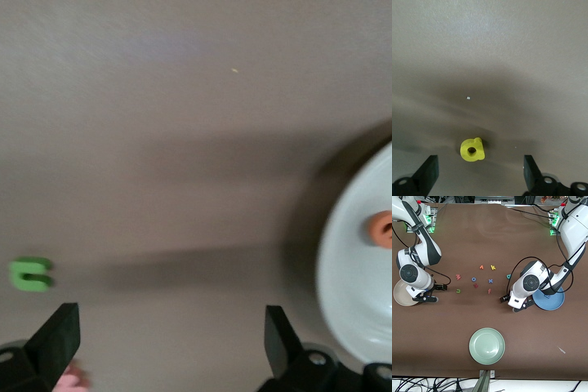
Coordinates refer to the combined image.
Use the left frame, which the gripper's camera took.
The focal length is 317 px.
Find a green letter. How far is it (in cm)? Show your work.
Position in the image: (32, 274)
Opposite edges: (30, 256), (30, 292)
Size in the image = 292 - 256 = 36 px
True size ≈ 2.6 cm
Distance = focal length * true size / size in the image = 317 * 2.6 / 36 = 22.9 cm
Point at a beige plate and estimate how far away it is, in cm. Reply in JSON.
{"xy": [357, 303], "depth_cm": 23.2}
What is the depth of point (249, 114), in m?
0.201
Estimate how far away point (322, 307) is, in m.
0.210
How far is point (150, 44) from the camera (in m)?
0.188
